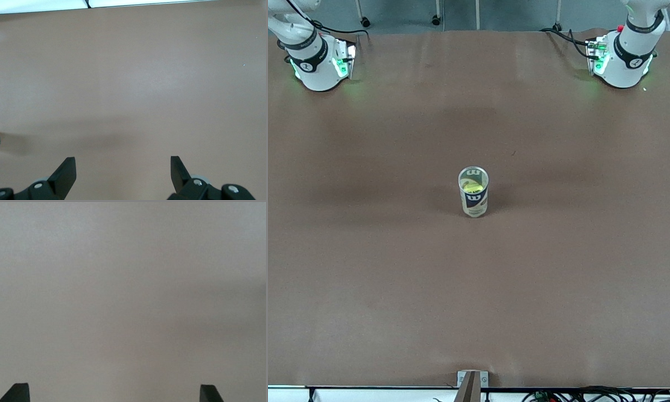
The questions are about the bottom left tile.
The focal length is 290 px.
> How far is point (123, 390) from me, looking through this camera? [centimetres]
Approx. 68.2 centimetres.
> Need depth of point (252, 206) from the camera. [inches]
Approx. 23.9 inches.
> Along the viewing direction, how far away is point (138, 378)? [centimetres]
Approx. 67.6 centimetres.
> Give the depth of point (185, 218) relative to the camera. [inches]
Approx. 24.1 inches.
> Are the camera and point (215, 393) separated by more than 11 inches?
No.
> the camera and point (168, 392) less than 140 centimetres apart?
Yes.
